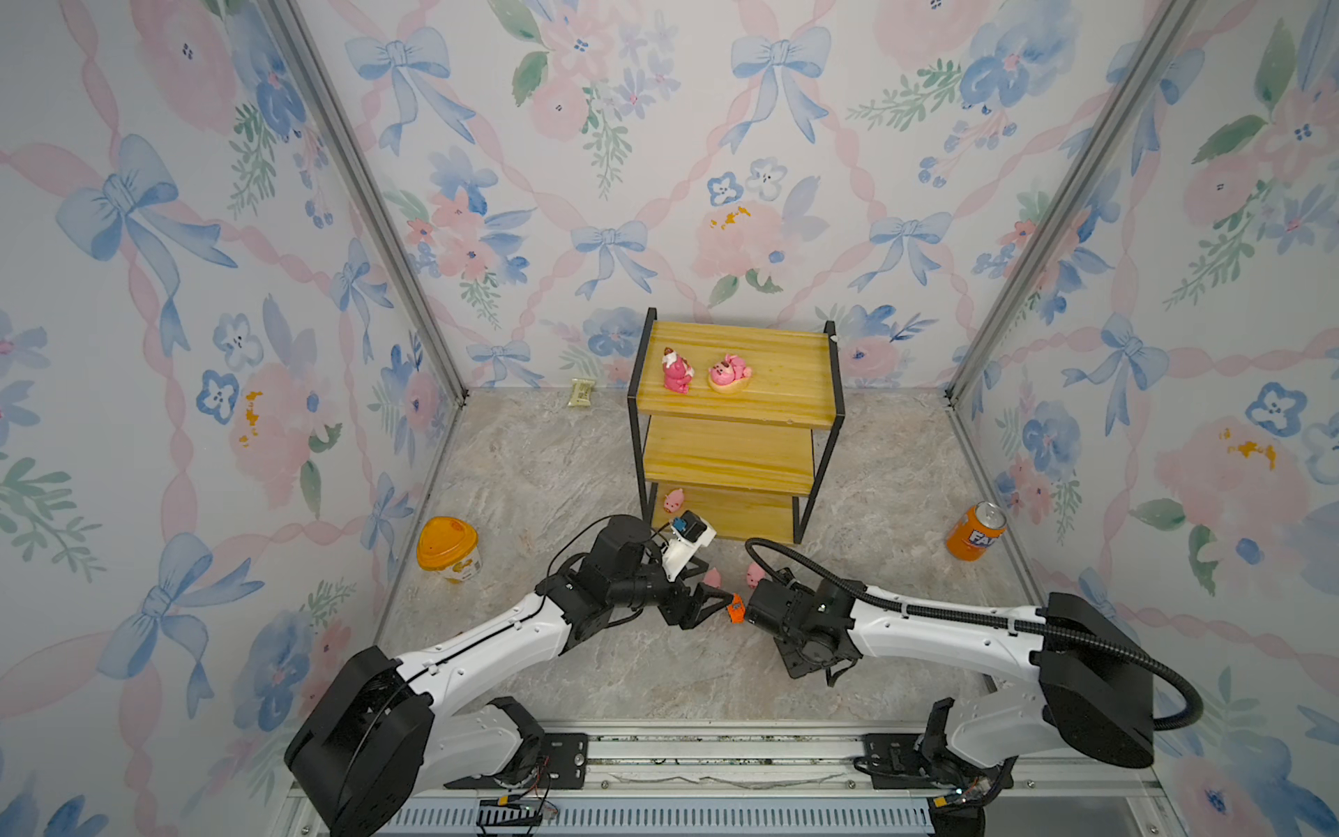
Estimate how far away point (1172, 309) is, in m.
0.72
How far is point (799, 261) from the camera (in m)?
1.00
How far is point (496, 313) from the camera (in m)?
1.10
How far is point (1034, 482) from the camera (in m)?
1.00
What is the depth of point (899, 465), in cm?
109.4
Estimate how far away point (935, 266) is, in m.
1.01
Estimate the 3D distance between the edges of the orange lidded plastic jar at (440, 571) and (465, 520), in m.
0.09
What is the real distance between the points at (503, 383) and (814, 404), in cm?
80.0
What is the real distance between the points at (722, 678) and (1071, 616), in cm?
51.8
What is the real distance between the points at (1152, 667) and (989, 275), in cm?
83.3
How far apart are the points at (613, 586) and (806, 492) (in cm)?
36.4
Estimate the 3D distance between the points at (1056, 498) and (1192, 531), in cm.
25.2
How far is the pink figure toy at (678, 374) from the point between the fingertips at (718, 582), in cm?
31.7
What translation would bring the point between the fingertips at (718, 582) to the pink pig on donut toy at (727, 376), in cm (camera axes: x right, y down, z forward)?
0.8, -30.2, -5.5
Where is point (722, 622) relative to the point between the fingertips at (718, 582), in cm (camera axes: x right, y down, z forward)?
1.4, 9.7, 10.6
